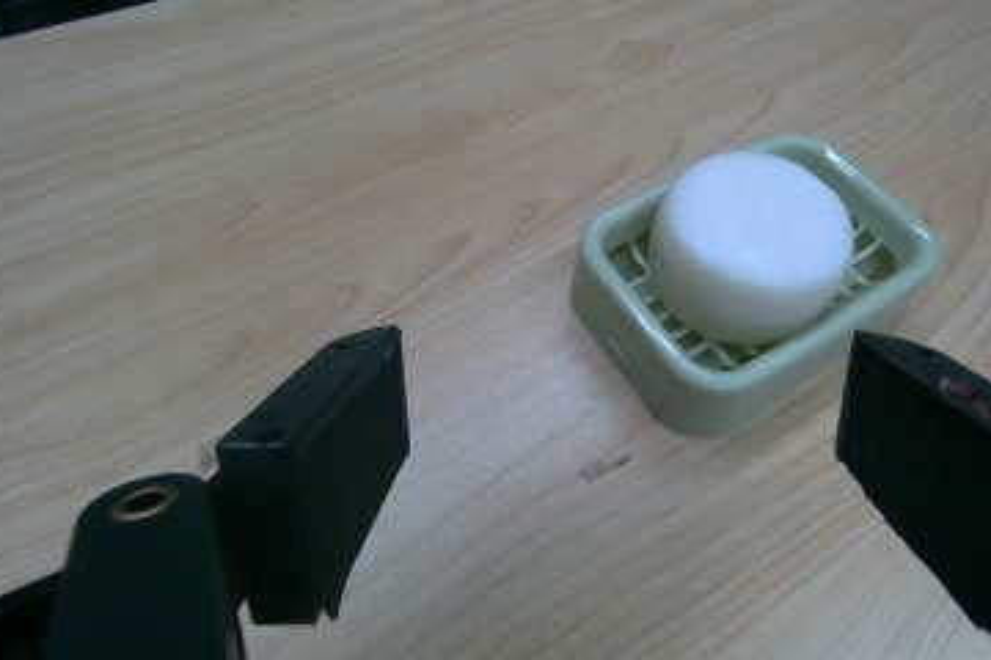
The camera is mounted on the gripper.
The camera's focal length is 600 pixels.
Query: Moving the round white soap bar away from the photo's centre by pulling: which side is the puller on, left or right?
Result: Right
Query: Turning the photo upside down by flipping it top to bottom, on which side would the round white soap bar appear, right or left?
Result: Right
